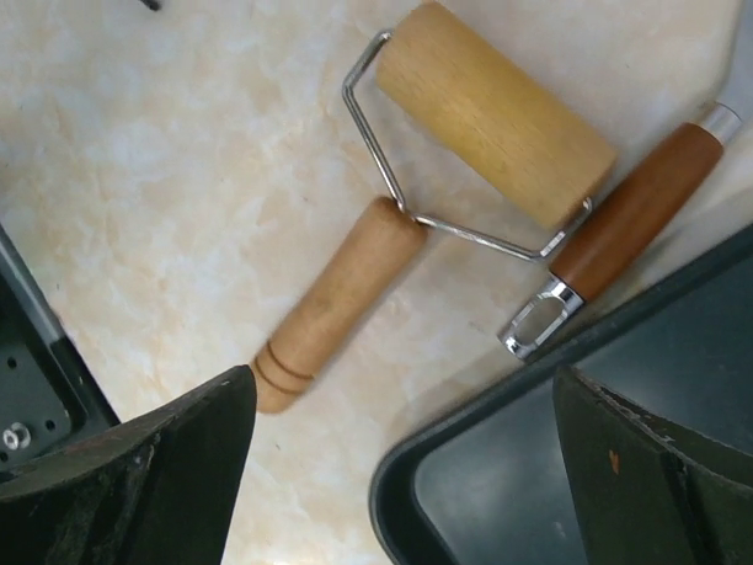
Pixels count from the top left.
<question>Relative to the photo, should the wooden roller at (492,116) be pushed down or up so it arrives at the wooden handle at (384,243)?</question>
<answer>Down.</answer>
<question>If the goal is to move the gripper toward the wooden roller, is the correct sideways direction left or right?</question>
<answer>Right.</answer>
